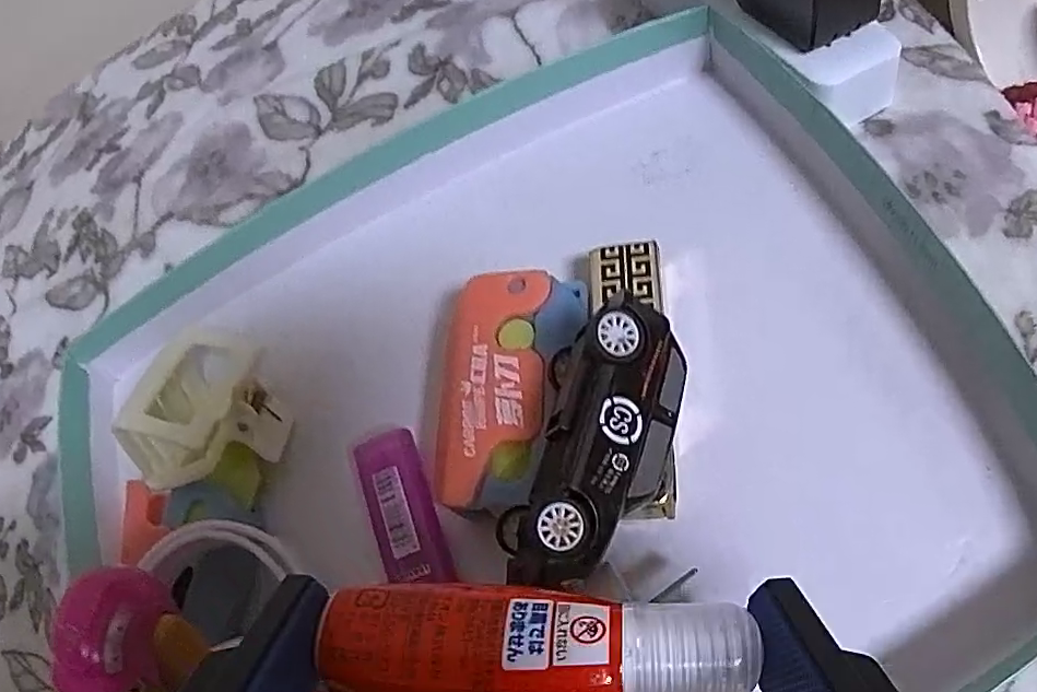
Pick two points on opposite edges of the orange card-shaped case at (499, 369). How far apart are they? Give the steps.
Actual size ≈ 7.2 cm
Edge pixels: (452, 509), (533, 269)
Apparent size = √((533 − 452)² + (509 − 269)²) = 253 px
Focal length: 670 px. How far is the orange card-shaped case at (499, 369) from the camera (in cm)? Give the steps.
Distance = focal length × actual size ÷ apparent size = 670 × 7.2 ÷ 253 = 19.1 cm
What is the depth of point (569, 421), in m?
0.151
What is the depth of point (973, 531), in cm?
15.7
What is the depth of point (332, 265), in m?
0.242
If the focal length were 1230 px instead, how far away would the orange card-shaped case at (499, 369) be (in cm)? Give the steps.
Distance = focal length × actual size ÷ apparent size = 1230 × 7.2 ÷ 253 = 35.0 cm
